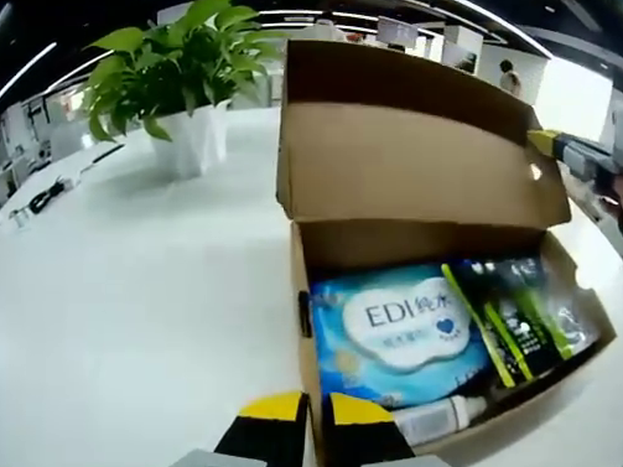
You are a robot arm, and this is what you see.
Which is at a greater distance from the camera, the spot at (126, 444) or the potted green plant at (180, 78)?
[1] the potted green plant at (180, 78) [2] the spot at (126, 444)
[1] the potted green plant at (180, 78)

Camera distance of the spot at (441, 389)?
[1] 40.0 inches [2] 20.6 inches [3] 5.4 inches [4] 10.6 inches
[3] 5.4 inches

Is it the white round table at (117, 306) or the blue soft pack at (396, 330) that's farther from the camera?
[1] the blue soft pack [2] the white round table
[2] the white round table

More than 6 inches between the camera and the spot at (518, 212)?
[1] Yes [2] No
[1] Yes

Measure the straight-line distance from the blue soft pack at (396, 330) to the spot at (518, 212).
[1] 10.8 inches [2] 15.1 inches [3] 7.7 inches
[3] 7.7 inches

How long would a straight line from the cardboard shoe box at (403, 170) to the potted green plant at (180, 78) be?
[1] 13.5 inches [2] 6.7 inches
[1] 13.5 inches

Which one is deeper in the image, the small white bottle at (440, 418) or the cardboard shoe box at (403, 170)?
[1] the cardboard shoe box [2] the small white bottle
[1] the cardboard shoe box

